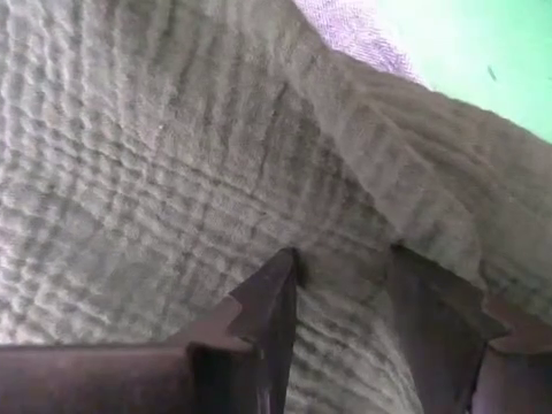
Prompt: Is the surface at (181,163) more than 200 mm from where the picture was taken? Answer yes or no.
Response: no

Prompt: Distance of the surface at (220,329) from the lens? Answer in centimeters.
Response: Close to 6.2 cm.

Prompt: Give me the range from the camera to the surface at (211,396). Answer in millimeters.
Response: The depth is 40 mm.

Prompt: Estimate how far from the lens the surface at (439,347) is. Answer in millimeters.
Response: Its depth is about 71 mm.

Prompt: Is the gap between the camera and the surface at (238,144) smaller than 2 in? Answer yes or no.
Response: no

